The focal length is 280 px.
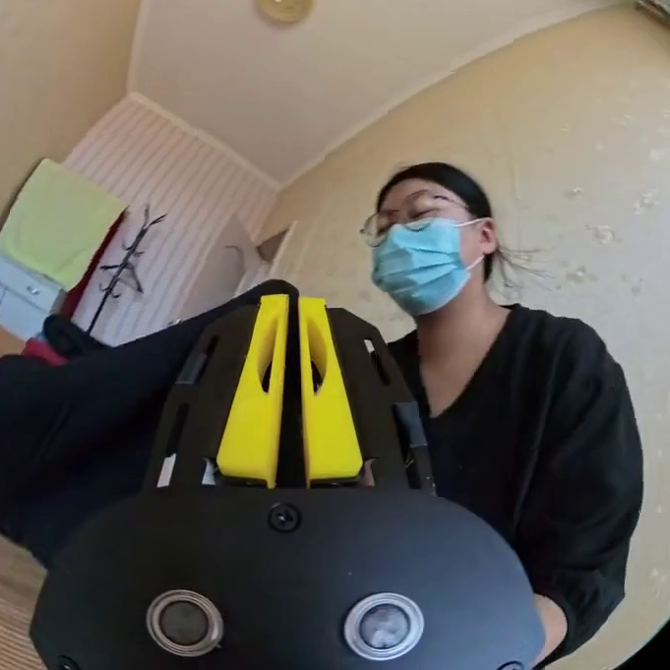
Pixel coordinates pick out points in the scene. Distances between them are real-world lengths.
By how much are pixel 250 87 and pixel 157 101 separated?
1116mm

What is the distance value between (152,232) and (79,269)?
766 mm

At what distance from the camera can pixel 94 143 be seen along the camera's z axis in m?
1.53

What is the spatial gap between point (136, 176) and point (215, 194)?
2.740 ft

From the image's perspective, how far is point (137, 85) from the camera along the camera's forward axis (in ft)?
4.97

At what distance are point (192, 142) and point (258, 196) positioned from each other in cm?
94.4

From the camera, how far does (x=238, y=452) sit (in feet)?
0.21

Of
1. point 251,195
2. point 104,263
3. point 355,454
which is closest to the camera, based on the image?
point 355,454

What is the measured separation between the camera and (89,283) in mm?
1762

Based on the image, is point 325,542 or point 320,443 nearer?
point 325,542

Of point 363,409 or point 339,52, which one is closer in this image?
point 363,409

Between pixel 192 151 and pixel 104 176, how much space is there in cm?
93.7

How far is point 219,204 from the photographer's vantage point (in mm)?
2439

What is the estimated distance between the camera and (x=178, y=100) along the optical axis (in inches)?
69.64

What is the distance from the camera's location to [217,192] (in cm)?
241.0

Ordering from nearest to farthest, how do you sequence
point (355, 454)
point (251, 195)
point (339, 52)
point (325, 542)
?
point (325, 542) < point (355, 454) < point (339, 52) < point (251, 195)

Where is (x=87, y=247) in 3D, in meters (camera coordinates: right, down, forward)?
(-1.948, -0.647, 1.549)

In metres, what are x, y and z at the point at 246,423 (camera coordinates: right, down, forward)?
(-0.023, 0.024, 0.071)

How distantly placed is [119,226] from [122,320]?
84.6cm

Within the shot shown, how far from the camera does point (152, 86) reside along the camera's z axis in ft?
5.12

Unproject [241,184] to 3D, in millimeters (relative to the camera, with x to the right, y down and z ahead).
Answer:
(-971, -1595, 2556)

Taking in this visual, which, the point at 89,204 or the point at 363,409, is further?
the point at 89,204

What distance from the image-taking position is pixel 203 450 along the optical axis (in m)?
0.06
